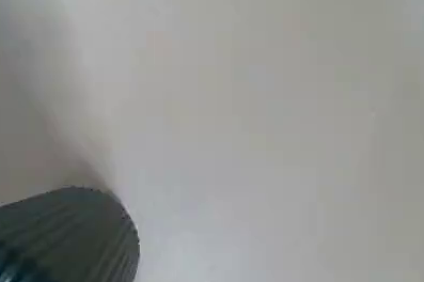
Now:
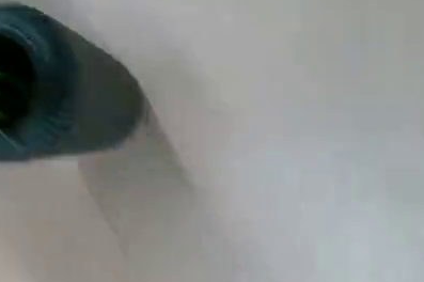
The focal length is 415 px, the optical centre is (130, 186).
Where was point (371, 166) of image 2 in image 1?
out of view
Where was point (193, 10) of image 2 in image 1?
[240, 193]
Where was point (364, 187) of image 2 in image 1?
out of view
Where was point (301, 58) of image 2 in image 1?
[329, 280]
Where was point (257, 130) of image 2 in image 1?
out of view
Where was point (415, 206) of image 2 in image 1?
out of view
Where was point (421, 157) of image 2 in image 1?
out of view
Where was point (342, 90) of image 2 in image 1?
out of view
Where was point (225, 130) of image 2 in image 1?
out of view
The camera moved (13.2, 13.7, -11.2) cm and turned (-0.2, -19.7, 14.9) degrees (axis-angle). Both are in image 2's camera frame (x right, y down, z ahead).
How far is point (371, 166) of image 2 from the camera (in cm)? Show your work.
Match in image 1: out of view, so can't triangulate
Depth ≈ 38.0 cm
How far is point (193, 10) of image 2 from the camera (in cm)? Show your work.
Match in image 1: (240, 193)
Lens distortion: small
Without the rotation = (240, 193) rotated by (0.2, 19.7, -14.9) degrees = (411, 138)
Parallax in x = 411 − 193 = 218 px
Pixels from centre = 411 − 130 = 281 px
Depth = (focal length × move right − pixels from centre × move ahead) ÷ parallax = (415 × 13.2 − 281 × (-11.2)) ÷ 218 = (5478 − (-3147.2)) ÷ 218 = 8625.2 ÷ 218 = 39.6 cm
